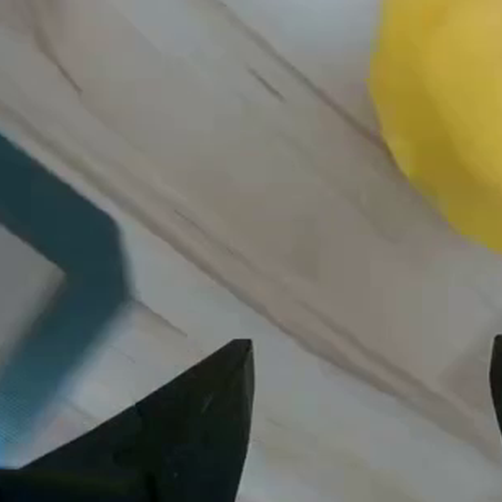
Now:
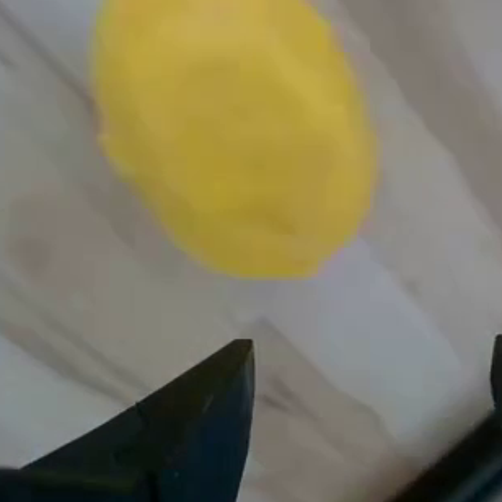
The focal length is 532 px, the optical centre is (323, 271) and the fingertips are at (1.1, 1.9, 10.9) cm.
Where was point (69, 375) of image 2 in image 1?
[340, 366]
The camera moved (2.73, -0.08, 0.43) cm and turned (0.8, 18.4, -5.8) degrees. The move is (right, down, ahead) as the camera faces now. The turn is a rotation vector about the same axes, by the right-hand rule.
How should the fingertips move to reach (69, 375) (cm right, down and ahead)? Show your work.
Same point in image 1: (340, 366)
Lens distortion: small
With the camera's turn undone = (340, 366) rotated by (-0.8, -18.4, 5.8) degrees = (154, 371)
Parallax in x = 154 - 69 = 85 px
Pixels from centre = 154 - 323 = -169 px
Depth = (focal length * move right - pixels from centre * move ahead) / parallax = (532 * 2.73 - (-169) * 0.43) / 85 = (1452.36 - (-72.67)) / 85 = 1525.03 / 85 = 17.9 cm
Right of the camera = (x - centre x) * depth / focal length = (69 - 323) * 17.9 / 532 = -8.5 cm
Down from the camera = (y - centre y) * depth / focal length = (375 - 271) * 17.9 / 532 = 3.5 cm
Offset = (right, down, depth) - fingertips = (-8.5, 3.5, 17.9) - (1.1, 1.9, 10.9) = (-9.6, 1.6, 7.0) cm
Between the fingers? no
